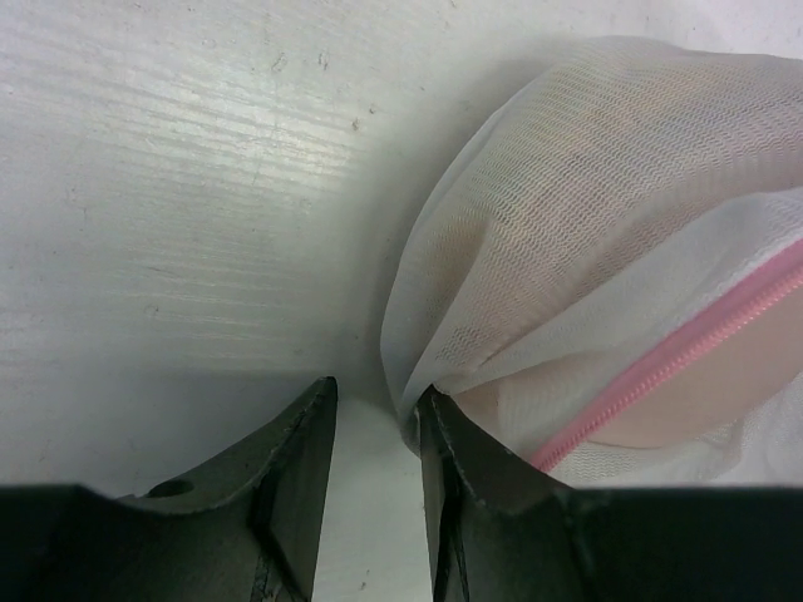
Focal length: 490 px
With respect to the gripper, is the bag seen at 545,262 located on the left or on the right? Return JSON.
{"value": "right"}
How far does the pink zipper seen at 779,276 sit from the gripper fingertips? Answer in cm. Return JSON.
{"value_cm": 10.1}
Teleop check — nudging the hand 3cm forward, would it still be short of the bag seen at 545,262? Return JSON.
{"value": false}
